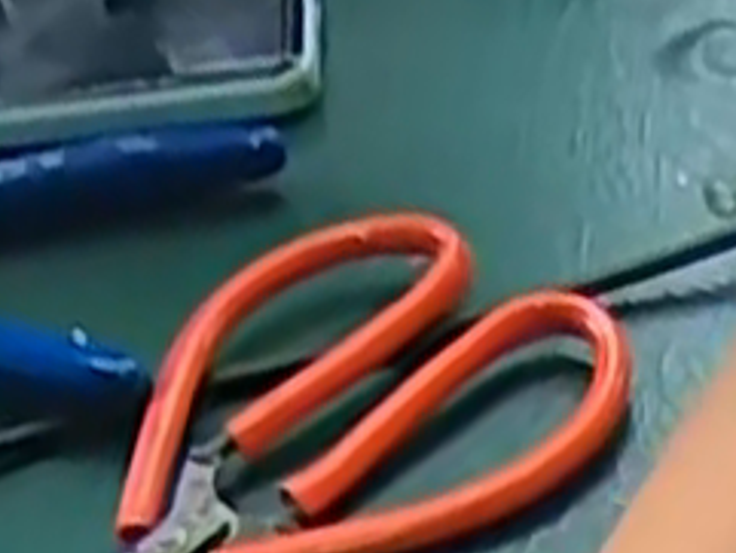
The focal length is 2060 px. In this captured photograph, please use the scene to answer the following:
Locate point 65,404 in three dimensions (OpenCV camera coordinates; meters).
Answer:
(-0.053, 0.023, 0.371)

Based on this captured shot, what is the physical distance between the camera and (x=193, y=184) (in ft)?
1.389

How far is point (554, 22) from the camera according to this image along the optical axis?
1.520 feet

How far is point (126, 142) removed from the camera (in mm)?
427

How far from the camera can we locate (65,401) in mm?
371

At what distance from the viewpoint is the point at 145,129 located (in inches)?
16.86

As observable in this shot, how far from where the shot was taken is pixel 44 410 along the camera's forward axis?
37.3 centimetres

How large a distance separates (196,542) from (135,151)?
0.114 meters

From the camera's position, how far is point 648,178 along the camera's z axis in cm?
40.2

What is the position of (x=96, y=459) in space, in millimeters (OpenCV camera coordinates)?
(-46, 31, 359)

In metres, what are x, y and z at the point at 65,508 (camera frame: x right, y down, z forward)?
(-0.050, 0.039, 0.352)

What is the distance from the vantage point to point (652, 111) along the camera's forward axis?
1.373 feet

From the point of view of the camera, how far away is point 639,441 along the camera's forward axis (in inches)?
13.45
